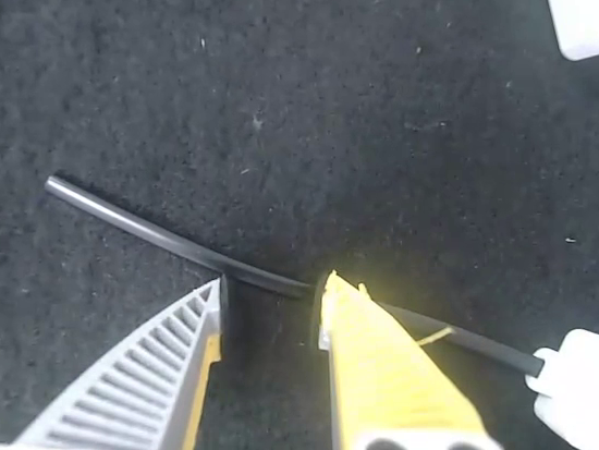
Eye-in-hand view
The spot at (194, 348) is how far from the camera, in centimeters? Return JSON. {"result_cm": 9.8}
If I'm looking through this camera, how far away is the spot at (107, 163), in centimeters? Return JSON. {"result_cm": 12.0}
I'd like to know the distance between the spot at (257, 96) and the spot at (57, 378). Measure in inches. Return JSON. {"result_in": 3.4}
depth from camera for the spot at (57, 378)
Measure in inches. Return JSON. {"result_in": 4.8}
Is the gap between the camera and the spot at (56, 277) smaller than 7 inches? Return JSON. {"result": true}
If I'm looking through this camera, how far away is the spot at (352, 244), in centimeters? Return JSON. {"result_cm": 13.1}
